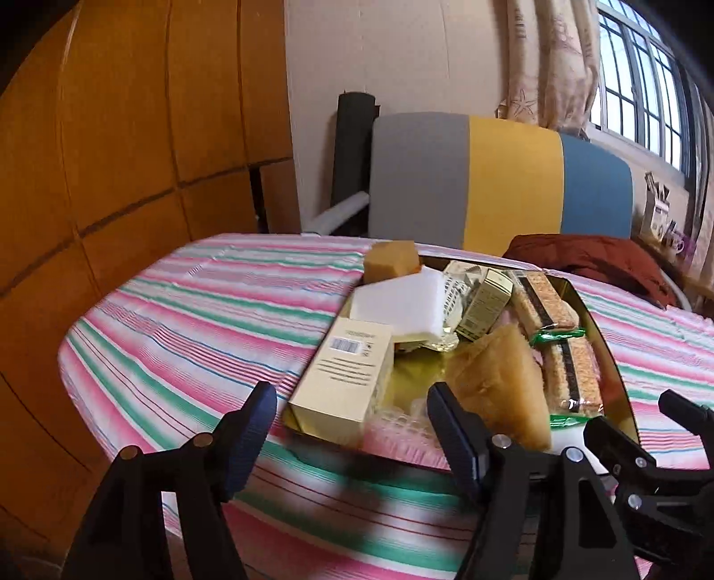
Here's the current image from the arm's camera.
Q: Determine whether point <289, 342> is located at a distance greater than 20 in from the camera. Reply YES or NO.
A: NO
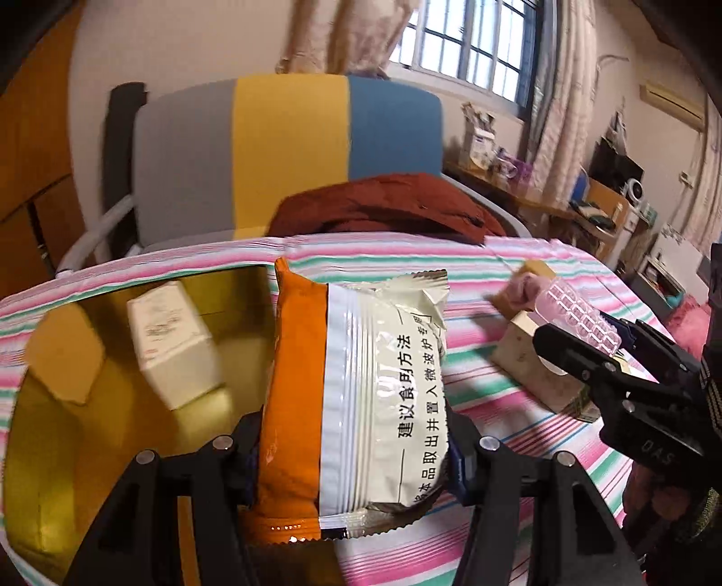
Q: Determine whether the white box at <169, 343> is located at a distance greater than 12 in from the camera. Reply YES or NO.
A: NO
